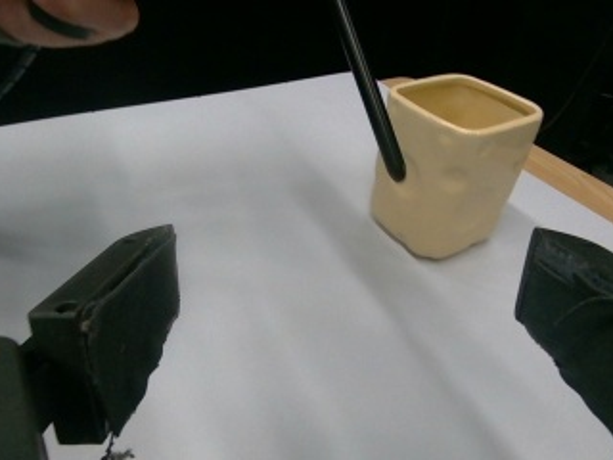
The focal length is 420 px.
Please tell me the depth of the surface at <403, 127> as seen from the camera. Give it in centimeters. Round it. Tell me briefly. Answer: From the lens, the surface at <403, 127> is about 28cm away.
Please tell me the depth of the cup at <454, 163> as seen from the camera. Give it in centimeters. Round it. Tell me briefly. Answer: From the lens, the cup at <454, 163> is about 25cm away.
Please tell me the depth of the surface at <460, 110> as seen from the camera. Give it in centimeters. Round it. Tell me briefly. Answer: From the lens, the surface at <460, 110> is about 32cm away.
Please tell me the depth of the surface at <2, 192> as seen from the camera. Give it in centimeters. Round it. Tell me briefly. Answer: From the lens, the surface at <2, 192> is about 36cm away.
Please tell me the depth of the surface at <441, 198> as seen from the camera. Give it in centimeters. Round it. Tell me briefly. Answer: From the lens, the surface at <441, 198> is about 27cm away.
